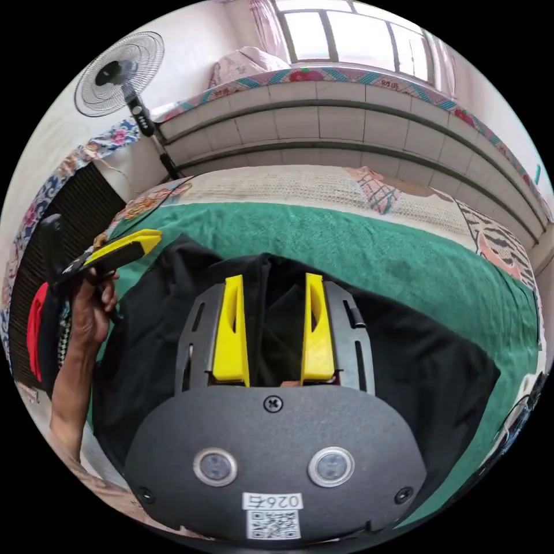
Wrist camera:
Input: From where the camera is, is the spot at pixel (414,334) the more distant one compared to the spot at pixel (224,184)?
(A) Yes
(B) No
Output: (B) No
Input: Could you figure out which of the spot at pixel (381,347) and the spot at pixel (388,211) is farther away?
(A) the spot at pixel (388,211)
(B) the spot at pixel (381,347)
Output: (A) the spot at pixel (388,211)
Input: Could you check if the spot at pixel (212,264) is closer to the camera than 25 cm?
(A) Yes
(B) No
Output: (B) No
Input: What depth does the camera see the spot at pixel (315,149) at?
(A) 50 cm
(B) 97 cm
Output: (B) 97 cm
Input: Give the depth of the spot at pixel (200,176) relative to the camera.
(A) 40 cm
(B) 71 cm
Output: (B) 71 cm
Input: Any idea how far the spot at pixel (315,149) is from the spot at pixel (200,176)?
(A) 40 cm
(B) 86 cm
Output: (B) 86 cm
